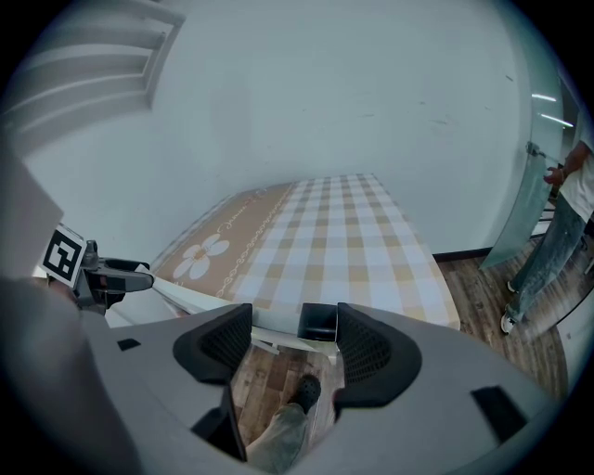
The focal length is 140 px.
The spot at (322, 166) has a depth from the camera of 648mm.
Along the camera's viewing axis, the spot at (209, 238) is 401mm out.
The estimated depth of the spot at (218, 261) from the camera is 305mm.
